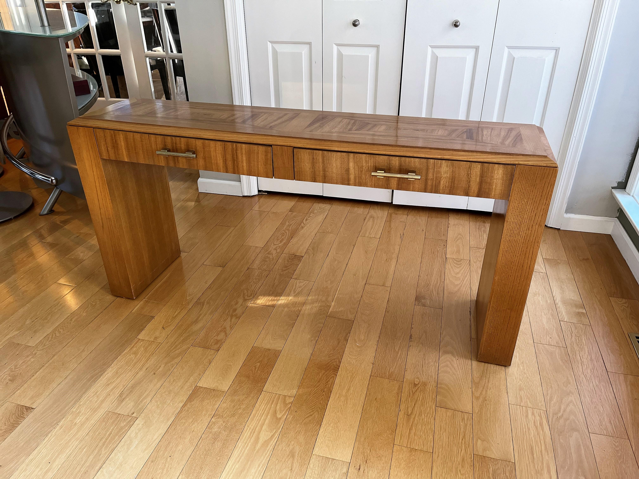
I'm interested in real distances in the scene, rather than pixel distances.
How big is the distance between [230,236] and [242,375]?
1040 millimetres

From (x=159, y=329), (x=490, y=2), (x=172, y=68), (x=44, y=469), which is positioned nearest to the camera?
(x=44, y=469)

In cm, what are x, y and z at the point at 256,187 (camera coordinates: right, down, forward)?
(-41, -33, 293)

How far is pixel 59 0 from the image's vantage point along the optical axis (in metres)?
3.12

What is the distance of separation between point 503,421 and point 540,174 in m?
0.75

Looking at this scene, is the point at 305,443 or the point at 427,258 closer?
the point at 305,443

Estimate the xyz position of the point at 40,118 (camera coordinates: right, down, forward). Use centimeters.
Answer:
(-146, -64, 239)

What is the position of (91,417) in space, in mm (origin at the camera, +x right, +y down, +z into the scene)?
(-704, 550, 1408)

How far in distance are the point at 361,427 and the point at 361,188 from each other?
1.67 metres

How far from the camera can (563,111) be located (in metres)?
2.33

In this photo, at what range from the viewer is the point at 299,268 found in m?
2.16

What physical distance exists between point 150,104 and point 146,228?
0.52 meters

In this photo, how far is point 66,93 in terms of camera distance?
2236 millimetres

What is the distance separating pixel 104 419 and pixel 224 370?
15.4 inches

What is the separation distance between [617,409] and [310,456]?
0.98 m

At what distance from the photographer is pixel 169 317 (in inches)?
72.5

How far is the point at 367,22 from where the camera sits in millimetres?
2404

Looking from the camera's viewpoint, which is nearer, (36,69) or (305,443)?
(305,443)

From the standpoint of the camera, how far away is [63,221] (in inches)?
102

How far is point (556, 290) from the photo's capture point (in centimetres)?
199

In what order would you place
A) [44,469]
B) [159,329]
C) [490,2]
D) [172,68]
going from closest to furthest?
[44,469]
[159,329]
[490,2]
[172,68]

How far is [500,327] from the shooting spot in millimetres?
1532

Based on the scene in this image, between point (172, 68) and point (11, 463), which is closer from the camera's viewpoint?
point (11, 463)
